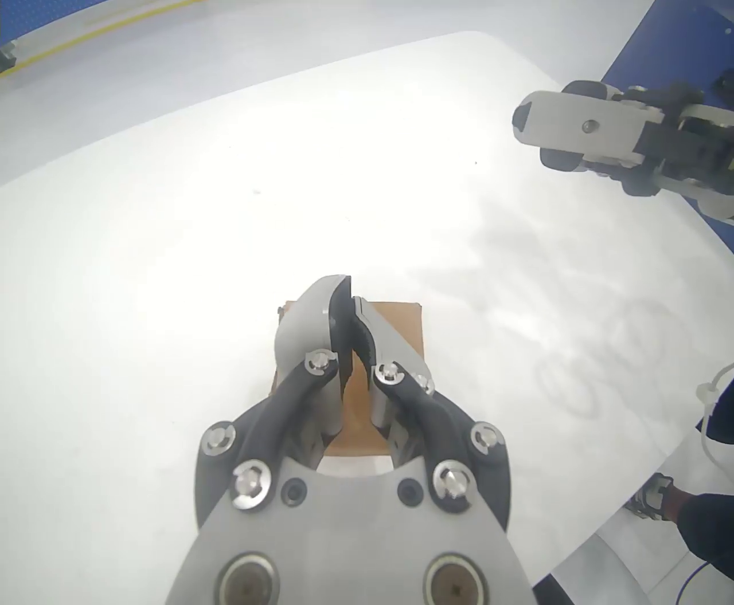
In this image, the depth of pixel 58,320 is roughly 237mm.
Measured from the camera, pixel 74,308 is 242mm away.
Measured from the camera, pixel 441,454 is 66mm away.
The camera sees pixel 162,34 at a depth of 1702mm.
